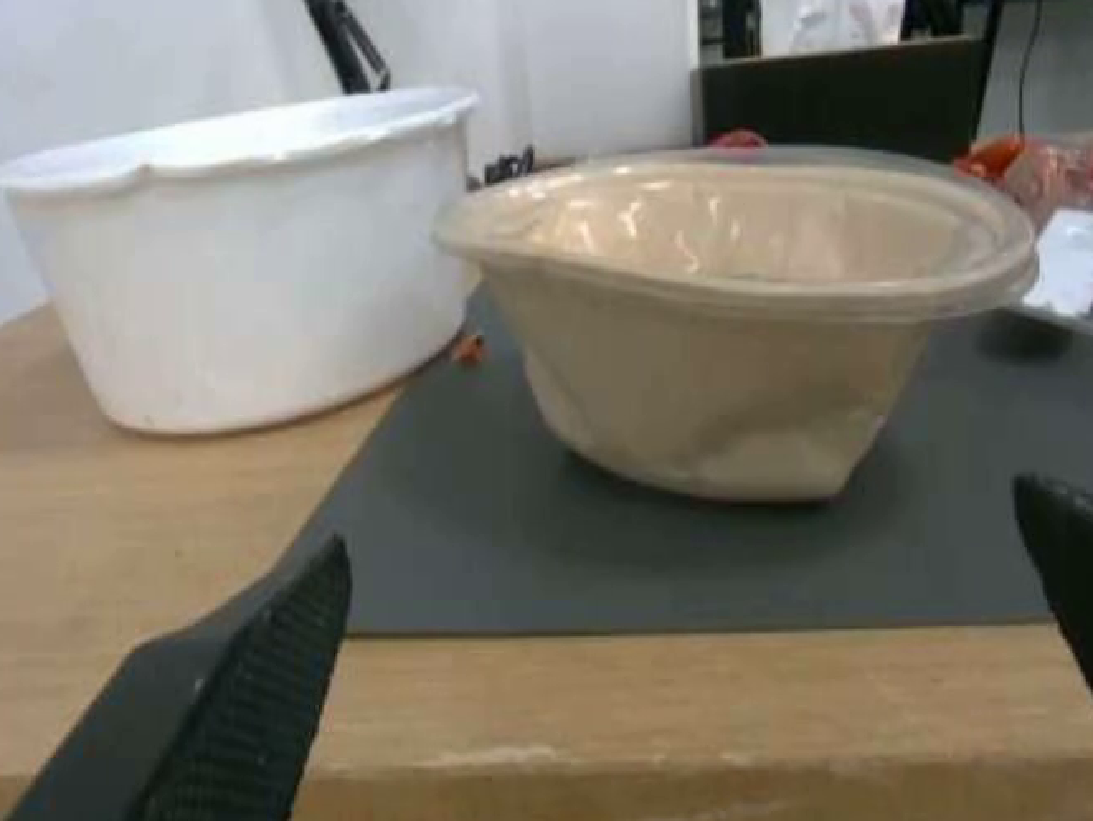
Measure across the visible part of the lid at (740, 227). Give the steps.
Actual size ≈ 20.4 cm
Edge pixels: (447, 210), (1032, 244)
Size in the image = √((1032 − 447)² + (244 − 210)²) = 586 px
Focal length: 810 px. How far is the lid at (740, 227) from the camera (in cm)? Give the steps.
Distance = focal length × actual size ÷ size in the image = 810 × 20.4 ÷ 586 = 28.2 cm
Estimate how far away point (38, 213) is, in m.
0.32
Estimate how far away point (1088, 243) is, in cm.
38.7
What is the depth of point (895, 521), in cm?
25.2
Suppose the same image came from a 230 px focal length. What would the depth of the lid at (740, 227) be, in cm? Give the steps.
Distance = focal length × actual size ÷ size in the image = 230 × 20.4 ÷ 586 = 8.0 cm
